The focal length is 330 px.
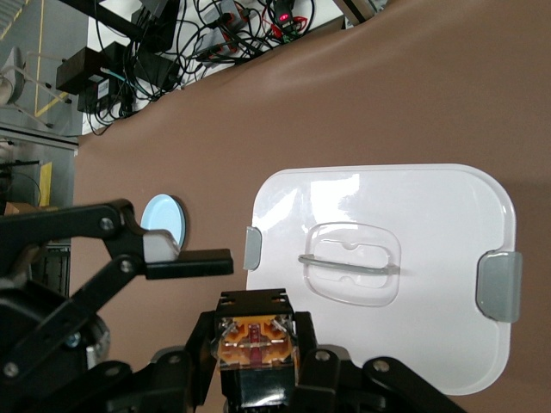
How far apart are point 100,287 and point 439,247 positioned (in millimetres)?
315

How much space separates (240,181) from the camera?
735mm

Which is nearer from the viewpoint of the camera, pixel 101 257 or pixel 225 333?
pixel 225 333

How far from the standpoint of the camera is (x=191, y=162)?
2.766 ft

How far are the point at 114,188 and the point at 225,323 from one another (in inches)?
42.02

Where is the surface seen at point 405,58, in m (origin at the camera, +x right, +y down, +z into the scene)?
(0.209, -0.244, 0.538)

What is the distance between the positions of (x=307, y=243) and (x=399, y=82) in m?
0.315

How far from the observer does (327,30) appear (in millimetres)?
632

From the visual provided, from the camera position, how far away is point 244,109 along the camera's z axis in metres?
0.747

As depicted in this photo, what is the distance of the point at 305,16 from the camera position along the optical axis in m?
0.674

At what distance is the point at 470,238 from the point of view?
1.078 ft

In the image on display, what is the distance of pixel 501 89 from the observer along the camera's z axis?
1.494 ft

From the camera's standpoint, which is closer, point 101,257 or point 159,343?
point 159,343

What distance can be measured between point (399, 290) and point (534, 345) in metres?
0.209

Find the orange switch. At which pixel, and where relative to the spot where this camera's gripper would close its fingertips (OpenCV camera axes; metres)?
[256, 338], offset (0.002, -0.007, -0.030)

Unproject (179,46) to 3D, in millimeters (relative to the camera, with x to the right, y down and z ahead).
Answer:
(-276, -456, 933)

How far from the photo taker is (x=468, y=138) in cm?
47.5
